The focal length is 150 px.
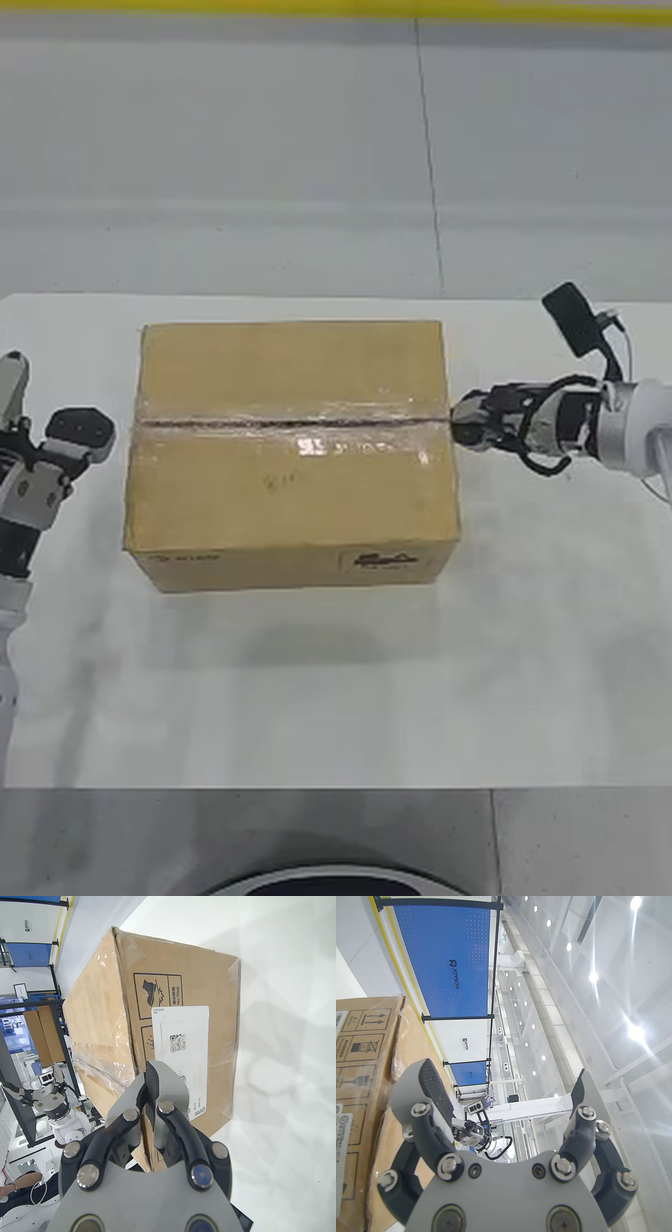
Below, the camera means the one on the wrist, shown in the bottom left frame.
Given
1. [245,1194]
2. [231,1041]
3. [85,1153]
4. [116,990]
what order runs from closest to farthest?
[85,1153] → [116,990] → [231,1041] → [245,1194]

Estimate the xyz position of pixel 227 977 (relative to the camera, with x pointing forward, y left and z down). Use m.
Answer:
(0.176, -0.066, -0.095)

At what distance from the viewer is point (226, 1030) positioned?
0.649 feet

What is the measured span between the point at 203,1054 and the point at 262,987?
0.335 feet

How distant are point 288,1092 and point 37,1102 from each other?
1.678 ft

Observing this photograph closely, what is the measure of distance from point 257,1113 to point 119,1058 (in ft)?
0.692

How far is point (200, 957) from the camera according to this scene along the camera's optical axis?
0.145 metres

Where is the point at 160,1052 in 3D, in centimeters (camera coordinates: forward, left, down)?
(13.8, 0.9, -0.8)

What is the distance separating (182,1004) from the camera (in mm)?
143

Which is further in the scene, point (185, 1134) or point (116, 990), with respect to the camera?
point (116, 990)

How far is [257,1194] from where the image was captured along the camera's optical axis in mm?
269

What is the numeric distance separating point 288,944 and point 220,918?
9.0cm

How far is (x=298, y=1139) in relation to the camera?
197 millimetres

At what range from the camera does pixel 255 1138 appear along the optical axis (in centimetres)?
24.5

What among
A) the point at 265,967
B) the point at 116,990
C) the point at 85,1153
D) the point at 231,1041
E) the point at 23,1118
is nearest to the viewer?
the point at 85,1153

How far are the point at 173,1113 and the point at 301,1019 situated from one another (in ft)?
0.562

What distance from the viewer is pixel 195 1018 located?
6.20 inches

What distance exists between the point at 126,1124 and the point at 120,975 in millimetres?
97

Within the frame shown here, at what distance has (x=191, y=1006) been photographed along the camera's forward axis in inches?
5.95

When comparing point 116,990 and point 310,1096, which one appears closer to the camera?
point 116,990

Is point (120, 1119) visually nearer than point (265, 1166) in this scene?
Yes

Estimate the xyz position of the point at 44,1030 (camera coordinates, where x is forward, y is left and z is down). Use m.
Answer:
(0.757, 0.681, -0.178)

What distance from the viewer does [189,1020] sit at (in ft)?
0.504
